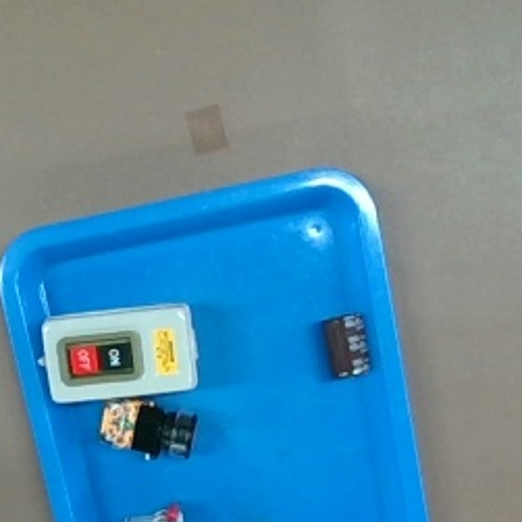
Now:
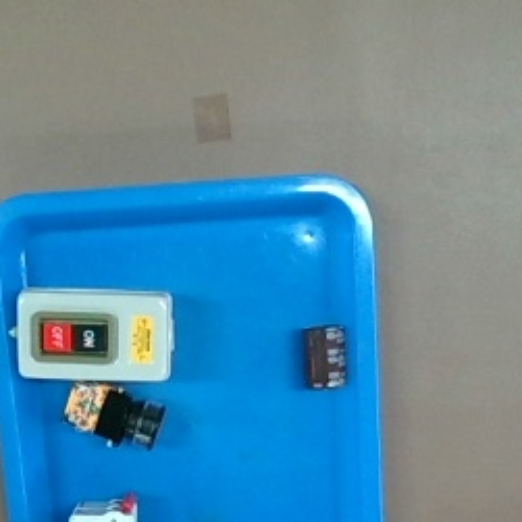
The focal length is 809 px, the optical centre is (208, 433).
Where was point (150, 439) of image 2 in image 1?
[186, 448]
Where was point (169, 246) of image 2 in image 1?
[181, 259]
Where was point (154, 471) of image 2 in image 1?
[195, 478]
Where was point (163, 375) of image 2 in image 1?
[190, 384]
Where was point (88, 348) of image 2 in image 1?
[115, 366]
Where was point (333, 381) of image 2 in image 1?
[358, 368]
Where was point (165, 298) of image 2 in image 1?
[183, 309]
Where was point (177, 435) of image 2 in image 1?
[212, 441]
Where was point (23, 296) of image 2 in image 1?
[47, 325]
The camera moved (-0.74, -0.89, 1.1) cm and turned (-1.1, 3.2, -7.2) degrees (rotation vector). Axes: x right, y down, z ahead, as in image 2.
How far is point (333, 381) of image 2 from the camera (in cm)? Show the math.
Same point in image 1: (358, 368)
Lens distortion: small
Corrected for the turn = (358, 368) rotated by (1.1, -3.2, 7.2) degrees = (320, 369)
Shift in x = 320 - 333 = -13 px
Pixels from centre = 320 - 208 = 112 px
Depth = (focal length * move right - pixels from centre * move ahead) / shift = (809 * (-0.74) - 112 * 1.1) / (-13) = (-598.66 - 123.2) / (-13) = -721.86 / (-13) = 55.5 cm
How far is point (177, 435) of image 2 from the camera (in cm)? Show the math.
Same point in image 1: (212, 441)
Lens distortion: small
Corrected for the turn = (212, 441) rotated by (1.1, -3.2, 7.2) degrees = (167, 423)
Shift in y = 423 - 435 = -12 px
Pixels from centre = 423 - 433 = -10 px
Depth = (focal length * move down - pixels from centre * move ahead) / shift = (809 * (-0.89) - (-10) * 1.1) / (-12) = (-720.01 - (-11)) / (-12) = -709.01 / (-12) = 59.1 cm
